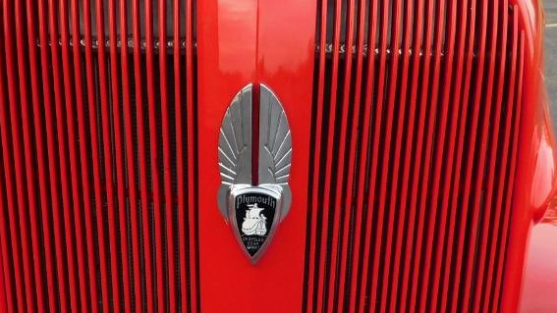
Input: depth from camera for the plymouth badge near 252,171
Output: 0.834m
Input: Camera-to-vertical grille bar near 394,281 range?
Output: 0.923m
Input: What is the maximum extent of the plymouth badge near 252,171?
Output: 0.127m
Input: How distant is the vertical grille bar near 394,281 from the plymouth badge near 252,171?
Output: 0.162m
